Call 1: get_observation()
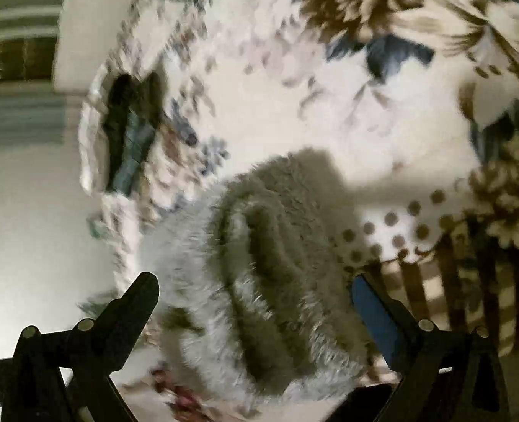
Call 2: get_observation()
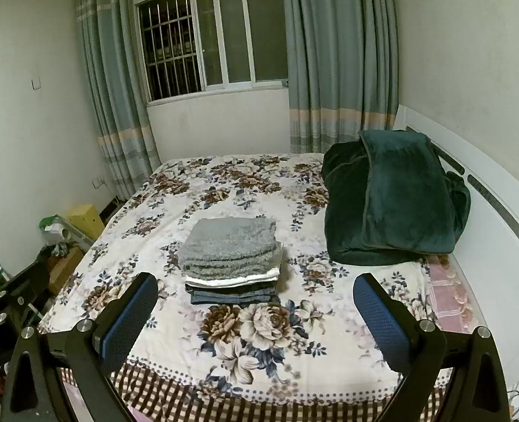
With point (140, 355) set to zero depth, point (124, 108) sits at 47 inches.
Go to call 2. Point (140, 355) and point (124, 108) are 81 inches apart.
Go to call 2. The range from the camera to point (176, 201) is 54 inches.
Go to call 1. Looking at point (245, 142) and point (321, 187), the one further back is point (245, 142).
